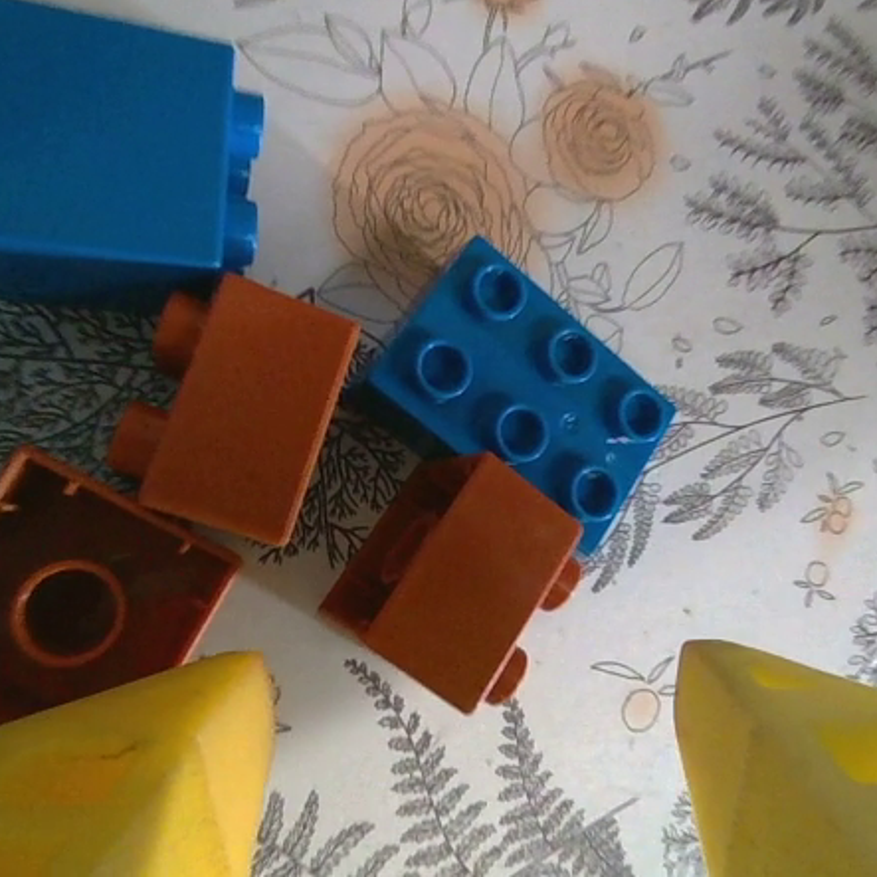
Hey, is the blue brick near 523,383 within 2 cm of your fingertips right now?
No.

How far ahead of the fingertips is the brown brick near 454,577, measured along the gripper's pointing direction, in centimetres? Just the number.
1.5

